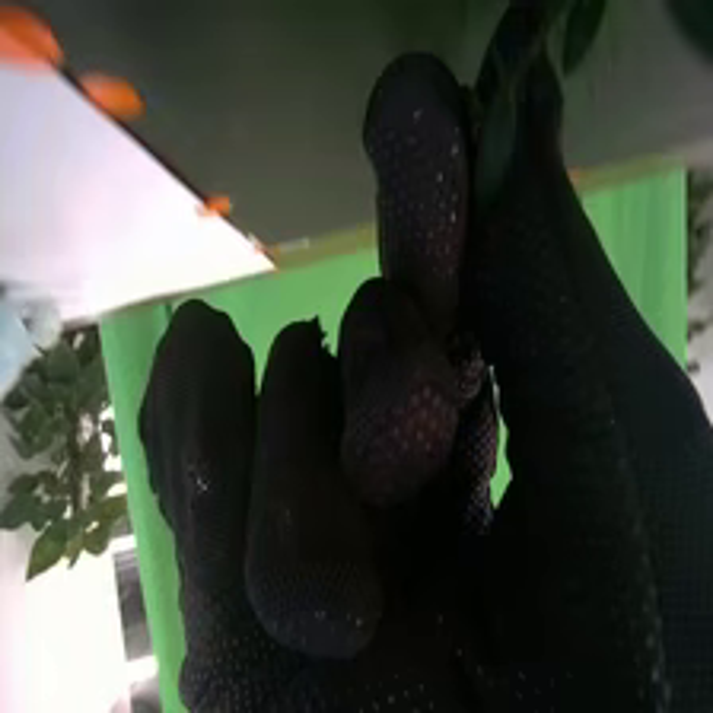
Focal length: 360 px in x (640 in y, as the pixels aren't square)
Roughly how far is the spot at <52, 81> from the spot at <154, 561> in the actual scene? Approx. 1.45 meters
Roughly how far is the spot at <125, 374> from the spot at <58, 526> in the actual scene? Approx. 1.92 meters
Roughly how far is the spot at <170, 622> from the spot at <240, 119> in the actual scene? Approx. 1.48 meters
